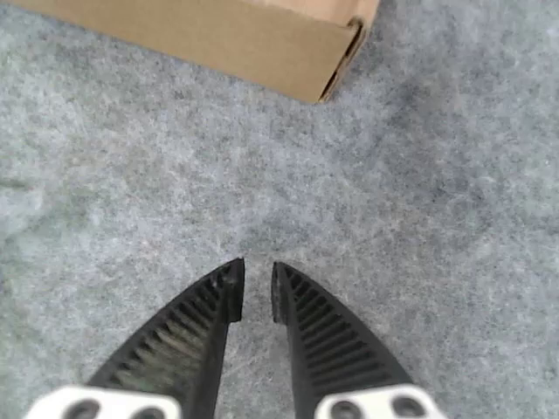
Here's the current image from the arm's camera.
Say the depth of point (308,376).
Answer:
8.6cm
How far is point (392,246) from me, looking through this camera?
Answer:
16.0cm
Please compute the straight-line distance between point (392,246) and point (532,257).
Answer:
6.1cm
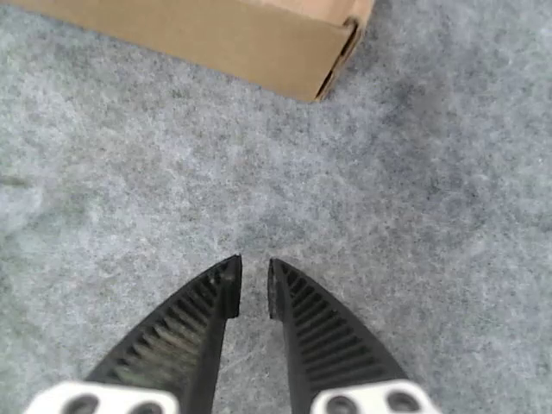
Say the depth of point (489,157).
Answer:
17.2cm
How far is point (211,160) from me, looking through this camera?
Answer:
16.5cm
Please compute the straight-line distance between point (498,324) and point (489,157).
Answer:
7.2cm
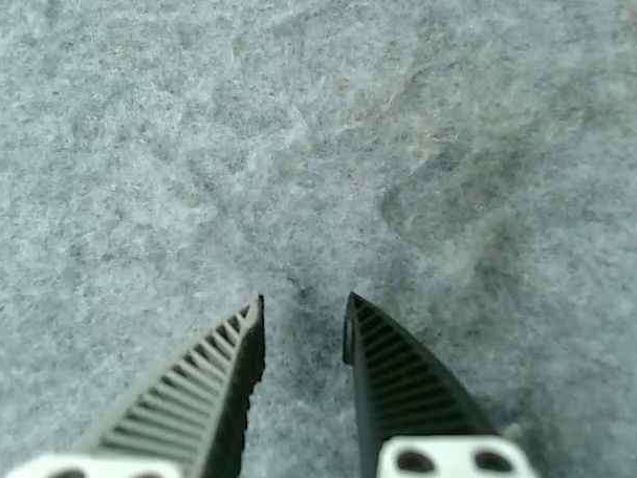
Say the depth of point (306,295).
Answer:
14.8cm
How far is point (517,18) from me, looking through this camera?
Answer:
17.7cm
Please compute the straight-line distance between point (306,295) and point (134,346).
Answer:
5.6cm
